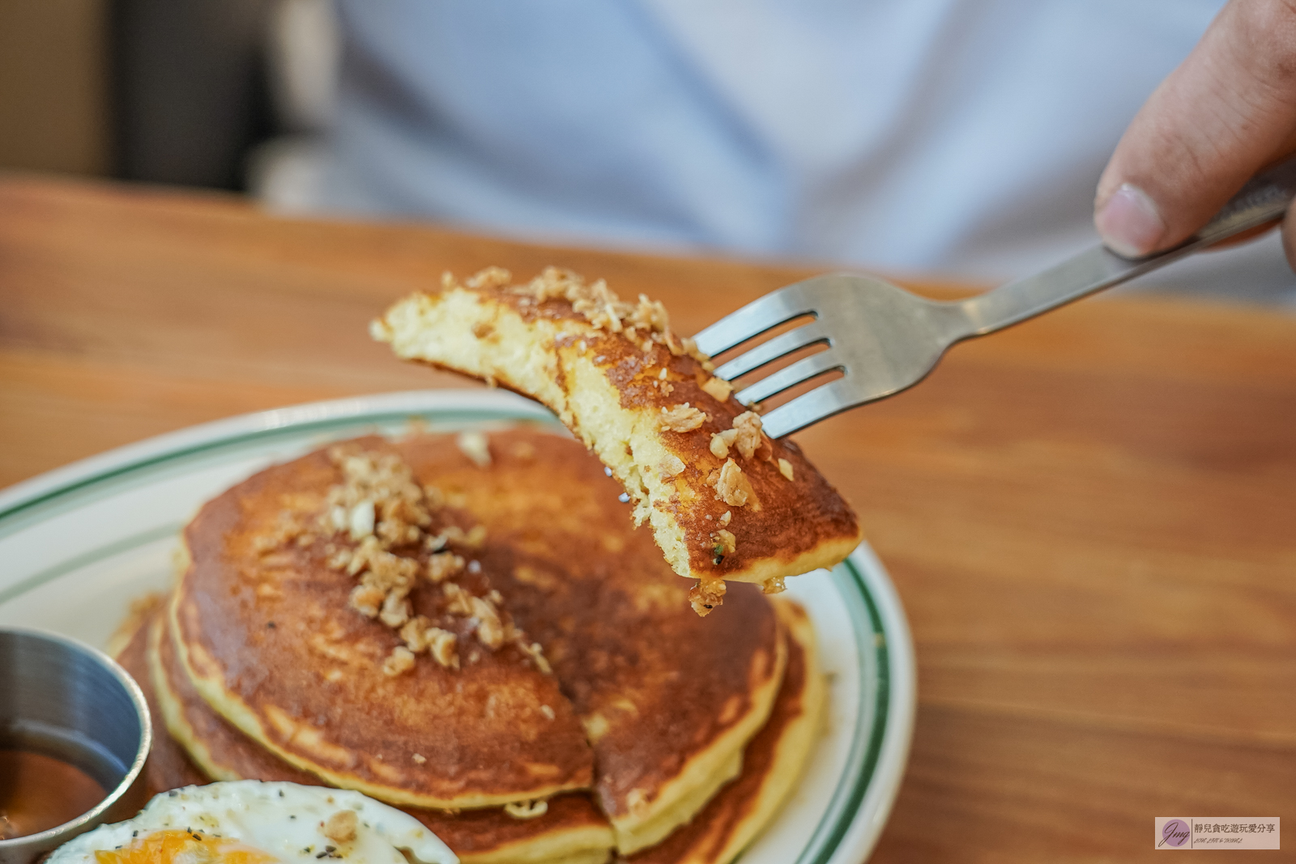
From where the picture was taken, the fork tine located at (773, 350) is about 30.4 centimeters away.
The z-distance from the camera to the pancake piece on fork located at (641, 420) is 27.6 centimeters.
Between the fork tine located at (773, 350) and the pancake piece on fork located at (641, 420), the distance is 3.9 centimeters.
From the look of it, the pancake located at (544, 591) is 32.2 centimeters from the camera.
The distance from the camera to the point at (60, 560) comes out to 34.0 centimeters.
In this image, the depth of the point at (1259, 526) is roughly 39.9 centimeters.
